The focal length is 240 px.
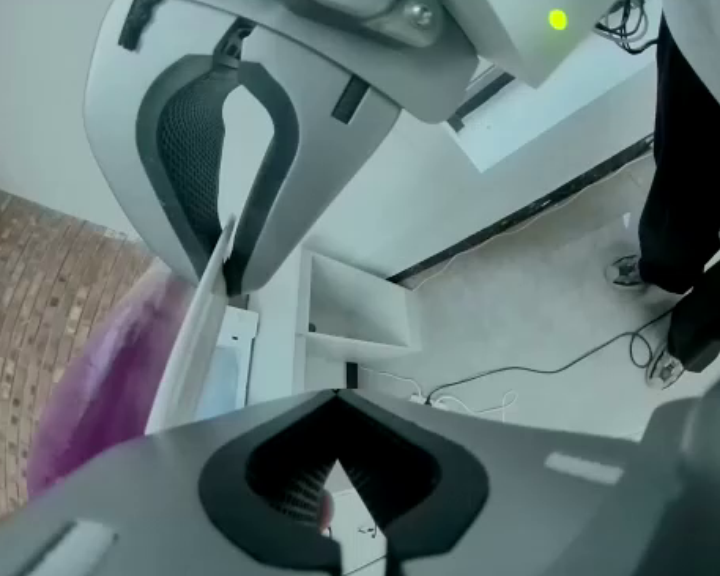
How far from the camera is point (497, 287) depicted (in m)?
0.88

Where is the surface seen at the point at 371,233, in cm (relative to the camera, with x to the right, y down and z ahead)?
(4.3, -20.7, 88.9)

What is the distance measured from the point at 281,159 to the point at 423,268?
1.10 metres

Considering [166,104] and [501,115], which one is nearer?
[166,104]

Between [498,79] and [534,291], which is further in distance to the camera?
[534,291]

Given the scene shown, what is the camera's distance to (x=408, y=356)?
109.6 centimetres

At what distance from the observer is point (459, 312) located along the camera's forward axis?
97.1 centimetres

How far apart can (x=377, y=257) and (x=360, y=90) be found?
97.2 cm

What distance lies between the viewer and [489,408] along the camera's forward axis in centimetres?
77.6

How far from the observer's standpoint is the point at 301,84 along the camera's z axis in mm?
61

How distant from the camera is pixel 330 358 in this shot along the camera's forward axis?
42.96 inches

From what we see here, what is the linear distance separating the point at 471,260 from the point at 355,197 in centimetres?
58.5

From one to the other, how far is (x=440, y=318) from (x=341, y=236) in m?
0.56

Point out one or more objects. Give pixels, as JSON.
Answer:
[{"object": "eggplant", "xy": [103, 380]}]

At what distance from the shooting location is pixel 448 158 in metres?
0.60

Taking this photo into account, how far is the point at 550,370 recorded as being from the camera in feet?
2.20

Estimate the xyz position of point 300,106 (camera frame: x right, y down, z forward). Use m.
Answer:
(-0.019, -0.061, 0.066)
